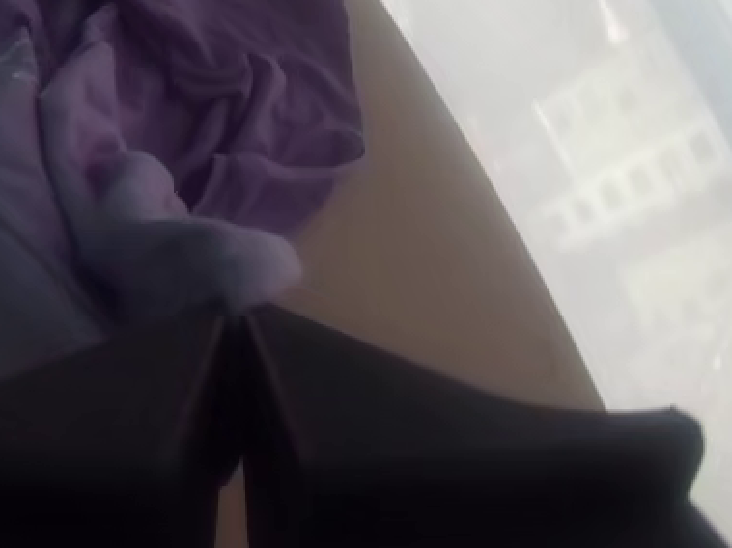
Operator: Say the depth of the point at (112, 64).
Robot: ~0.318 meters.
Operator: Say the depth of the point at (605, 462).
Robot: ~0.043 meters.
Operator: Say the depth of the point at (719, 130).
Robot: ~0.616 meters.
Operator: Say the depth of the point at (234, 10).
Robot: ~0.409 meters.
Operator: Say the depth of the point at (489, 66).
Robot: ~0.749 meters.
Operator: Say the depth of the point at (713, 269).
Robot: ~0.666 meters.
